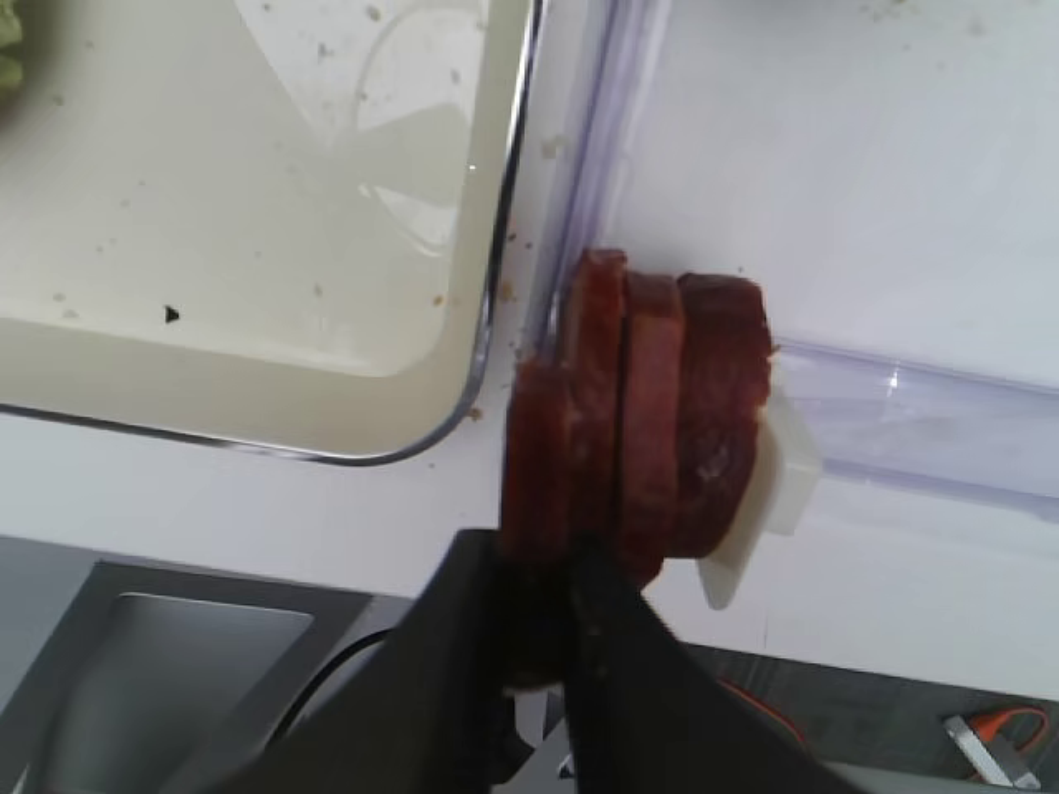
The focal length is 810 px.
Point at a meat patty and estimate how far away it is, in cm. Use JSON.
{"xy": [725, 368], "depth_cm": 14.1}
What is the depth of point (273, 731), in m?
0.364
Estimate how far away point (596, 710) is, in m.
0.083
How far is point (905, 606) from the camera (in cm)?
23.7
